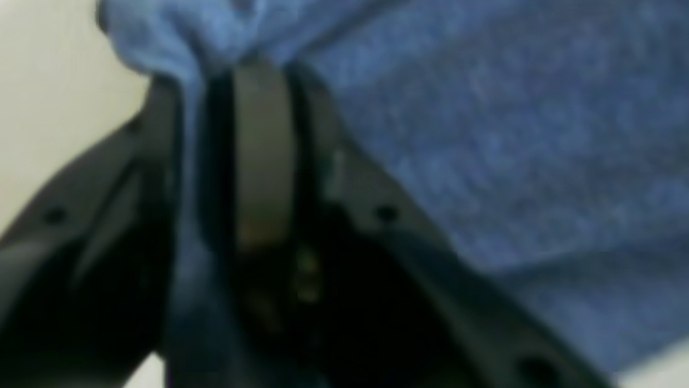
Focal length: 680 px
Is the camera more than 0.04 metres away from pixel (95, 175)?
Yes.
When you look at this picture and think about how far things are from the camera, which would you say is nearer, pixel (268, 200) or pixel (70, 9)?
Going with pixel (268, 200).
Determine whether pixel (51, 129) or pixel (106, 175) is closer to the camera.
The nearer one is pixel (106, 175).
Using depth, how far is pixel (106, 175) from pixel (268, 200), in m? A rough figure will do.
Straight line: 0.02 metres.
